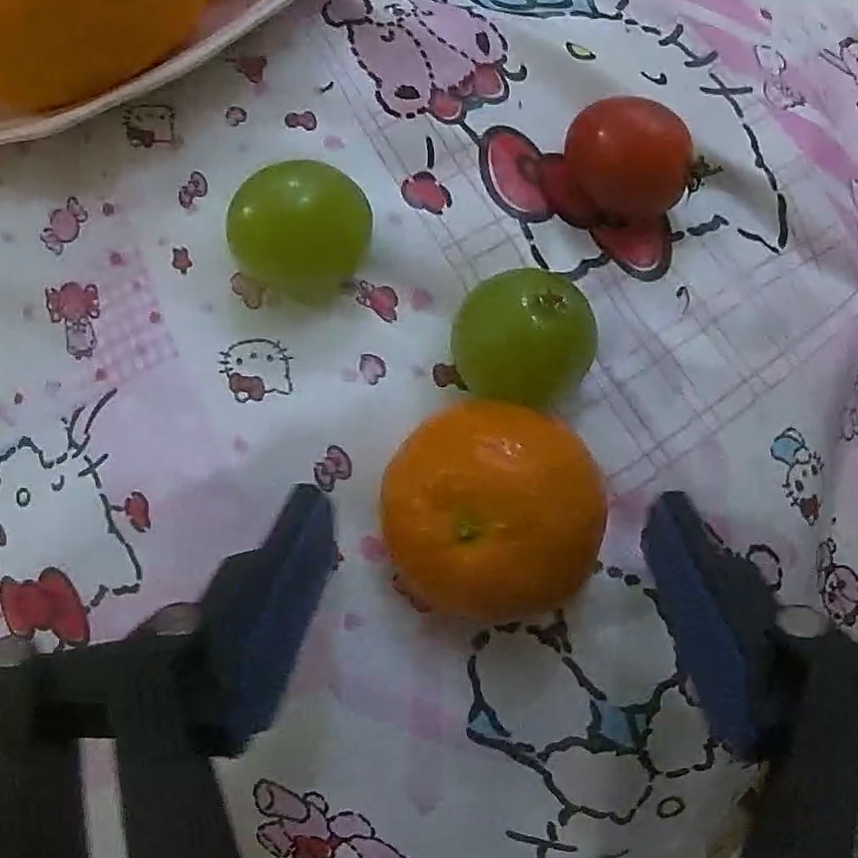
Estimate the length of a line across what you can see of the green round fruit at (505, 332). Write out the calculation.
True span ≈ 3.2 cm
Endpoints: (453, 321), (596, 352)
Span in pixels = √((596 - 453)² + (352 - 321)²) = 146 px
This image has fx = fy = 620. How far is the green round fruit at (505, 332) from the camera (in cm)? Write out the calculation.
Distance = focal length × true span / span in pixels = 620 × 3.2 / 146 = 13.6 cm
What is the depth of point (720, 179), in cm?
16.7
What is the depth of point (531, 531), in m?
0.104
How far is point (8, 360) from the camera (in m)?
0.124
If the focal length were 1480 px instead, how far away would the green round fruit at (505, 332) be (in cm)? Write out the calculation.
Distance = focal length × true span / span in pixels = 1480 × 3.2 / 146 = 32.4 cm
